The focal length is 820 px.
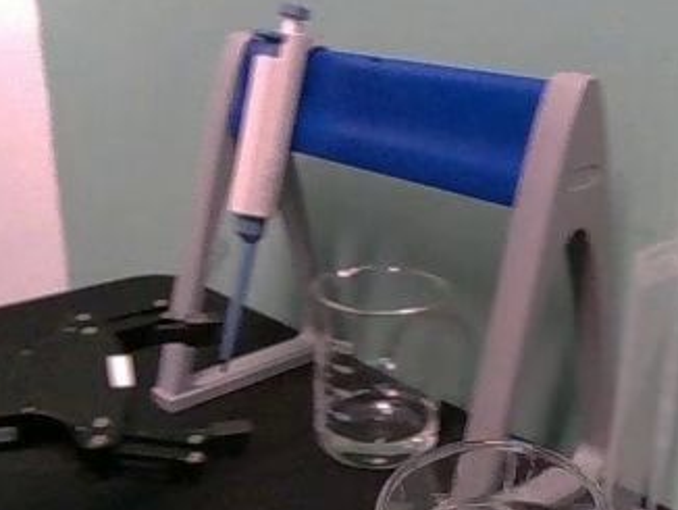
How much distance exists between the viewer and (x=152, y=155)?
92.3 centimetres

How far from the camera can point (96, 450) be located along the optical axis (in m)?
0.376

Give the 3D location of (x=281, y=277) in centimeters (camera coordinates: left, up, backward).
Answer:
(5.1, -2.2, -77.8)

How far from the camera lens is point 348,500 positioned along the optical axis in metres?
0.517

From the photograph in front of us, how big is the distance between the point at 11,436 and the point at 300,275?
0.344 metres

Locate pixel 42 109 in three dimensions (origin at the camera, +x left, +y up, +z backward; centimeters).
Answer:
(36.6, 18.2, -108.8)

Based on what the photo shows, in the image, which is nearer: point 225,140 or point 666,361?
point 666,361

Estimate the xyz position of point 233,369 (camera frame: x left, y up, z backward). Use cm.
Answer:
(8.1, -9.1, -66.7)

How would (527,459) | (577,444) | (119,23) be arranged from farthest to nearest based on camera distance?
(119,23) → (577,444) → (527,459)

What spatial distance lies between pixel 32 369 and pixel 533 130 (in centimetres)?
26.7

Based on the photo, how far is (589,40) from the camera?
48.6 centimetres

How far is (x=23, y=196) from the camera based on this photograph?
3.625 feet

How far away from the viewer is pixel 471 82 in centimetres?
44.6

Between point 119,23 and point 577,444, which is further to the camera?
point 119,23

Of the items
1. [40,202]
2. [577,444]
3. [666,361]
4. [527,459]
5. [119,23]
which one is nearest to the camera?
[527,459]

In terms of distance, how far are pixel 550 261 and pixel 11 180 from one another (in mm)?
852

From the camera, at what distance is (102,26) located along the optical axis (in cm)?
94.2

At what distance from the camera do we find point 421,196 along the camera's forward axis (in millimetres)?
625

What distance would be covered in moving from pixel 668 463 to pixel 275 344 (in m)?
0.365

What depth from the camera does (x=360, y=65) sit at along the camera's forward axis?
19.99 inches

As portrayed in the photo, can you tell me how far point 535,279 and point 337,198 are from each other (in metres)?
0.317

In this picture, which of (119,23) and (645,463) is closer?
(645,463)

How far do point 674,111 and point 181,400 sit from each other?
0.403m
